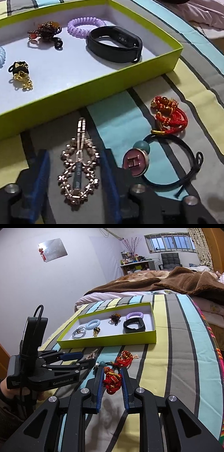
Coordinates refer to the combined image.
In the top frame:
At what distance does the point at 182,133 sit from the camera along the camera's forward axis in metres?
0.15

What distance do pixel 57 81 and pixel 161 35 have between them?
0.446 ft

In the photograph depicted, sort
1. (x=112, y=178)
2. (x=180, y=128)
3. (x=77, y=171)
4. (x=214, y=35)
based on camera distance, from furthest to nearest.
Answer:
1. (x=214, y=35)
2. (x=180, y=128)
3. (x=77, y=171)
4. (x=112, y=178)

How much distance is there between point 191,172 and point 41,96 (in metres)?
0.14

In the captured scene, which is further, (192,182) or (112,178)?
(192,182)

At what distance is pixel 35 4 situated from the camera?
0.27 m

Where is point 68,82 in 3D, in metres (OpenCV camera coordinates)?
(-0.041, -0.027, 0.164)

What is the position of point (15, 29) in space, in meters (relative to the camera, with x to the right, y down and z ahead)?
(-0.121, -0.109, 0.191)

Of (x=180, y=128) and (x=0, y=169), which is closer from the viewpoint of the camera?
(x=0, y=169)

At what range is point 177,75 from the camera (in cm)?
20.4

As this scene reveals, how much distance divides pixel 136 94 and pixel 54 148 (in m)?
0.09

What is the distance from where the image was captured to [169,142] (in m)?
0.15

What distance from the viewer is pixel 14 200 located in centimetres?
6.5

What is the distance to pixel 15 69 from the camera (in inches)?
5.77

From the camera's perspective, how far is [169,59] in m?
0.18

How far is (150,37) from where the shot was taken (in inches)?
8.48

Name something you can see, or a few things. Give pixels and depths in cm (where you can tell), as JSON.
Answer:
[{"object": "green tray", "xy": [47, 108], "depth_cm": 12.2}, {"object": "rose-gold bracelet", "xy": [79, 168]}]

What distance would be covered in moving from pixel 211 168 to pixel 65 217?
0.12 meters
